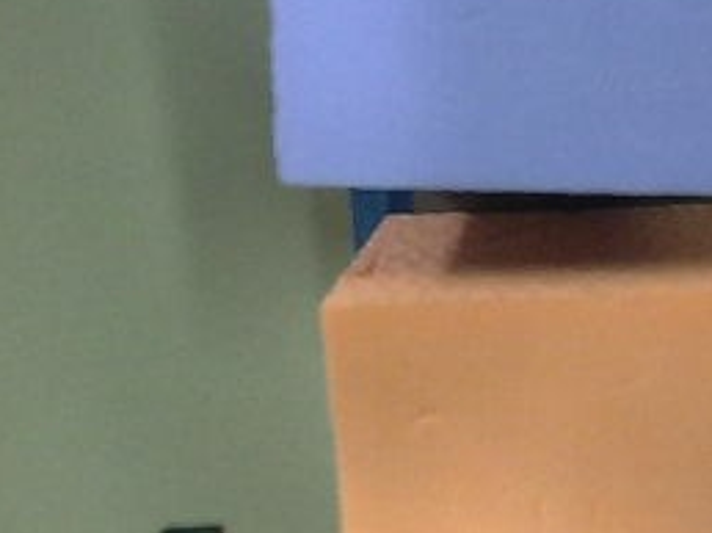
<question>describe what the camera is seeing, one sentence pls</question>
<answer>A close-up of a blue-purple block above an orange block with a narrow dark gap between them, against a plain green surface.</answer>
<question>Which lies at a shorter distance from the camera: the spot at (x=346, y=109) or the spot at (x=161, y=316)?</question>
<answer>Closer: the spot at (x=346, y=109)</answer>
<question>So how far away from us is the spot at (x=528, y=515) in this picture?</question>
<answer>I'd estimate 156 mm.</answer>
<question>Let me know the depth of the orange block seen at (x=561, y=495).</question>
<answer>Close to 154 mm.</answer>
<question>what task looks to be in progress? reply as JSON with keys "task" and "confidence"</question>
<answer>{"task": "possibly handling or stacking blocks", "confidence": "low"}</answer>
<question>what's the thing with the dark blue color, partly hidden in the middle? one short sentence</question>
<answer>It's a narrow dark blue piece, mostly hidden, so I can't tell exactly what it is.</answer>
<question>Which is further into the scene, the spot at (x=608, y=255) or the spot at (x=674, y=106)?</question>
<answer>The spot at (x=608, y=255) is farther.</answer>
